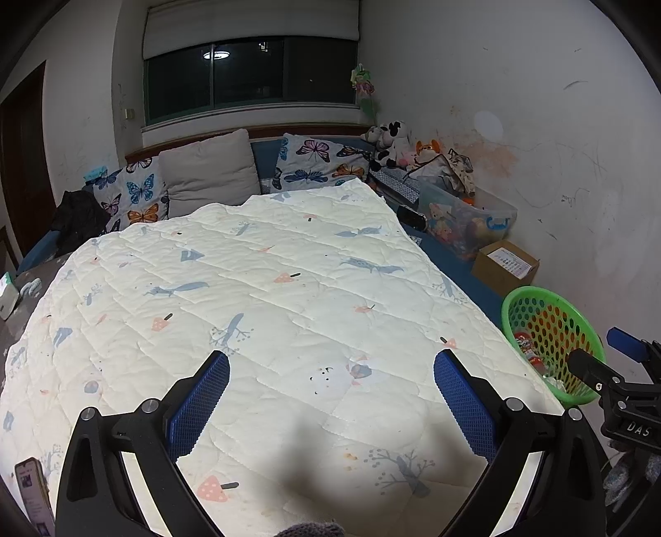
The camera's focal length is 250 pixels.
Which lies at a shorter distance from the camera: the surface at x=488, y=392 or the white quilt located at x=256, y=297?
the surface at x=488, y=392
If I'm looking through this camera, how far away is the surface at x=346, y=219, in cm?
49.4 centimeters
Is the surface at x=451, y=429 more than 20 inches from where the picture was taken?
no
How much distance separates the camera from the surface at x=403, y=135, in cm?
140.5 centimeters
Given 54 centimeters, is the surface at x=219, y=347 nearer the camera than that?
yes
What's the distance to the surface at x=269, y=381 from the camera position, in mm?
218 millimeters
